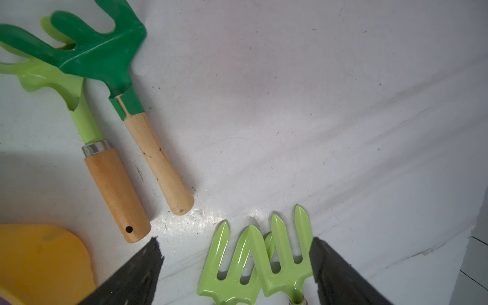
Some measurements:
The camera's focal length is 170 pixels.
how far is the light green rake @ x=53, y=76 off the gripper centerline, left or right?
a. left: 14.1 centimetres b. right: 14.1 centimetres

a

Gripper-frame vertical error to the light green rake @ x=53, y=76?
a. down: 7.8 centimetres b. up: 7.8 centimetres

b

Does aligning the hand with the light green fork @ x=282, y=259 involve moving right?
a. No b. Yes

b

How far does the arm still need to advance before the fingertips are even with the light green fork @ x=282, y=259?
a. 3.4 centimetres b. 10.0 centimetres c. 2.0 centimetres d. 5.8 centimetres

d

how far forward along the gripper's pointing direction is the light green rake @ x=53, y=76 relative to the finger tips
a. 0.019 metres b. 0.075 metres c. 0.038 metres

b

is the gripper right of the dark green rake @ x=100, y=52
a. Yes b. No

a

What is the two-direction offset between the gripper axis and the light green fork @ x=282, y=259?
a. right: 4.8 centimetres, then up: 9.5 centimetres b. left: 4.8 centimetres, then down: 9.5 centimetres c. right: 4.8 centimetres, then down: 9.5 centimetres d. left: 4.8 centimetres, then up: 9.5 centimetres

c

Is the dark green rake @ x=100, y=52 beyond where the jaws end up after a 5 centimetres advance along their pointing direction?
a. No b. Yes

b

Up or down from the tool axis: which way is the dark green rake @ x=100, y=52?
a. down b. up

b

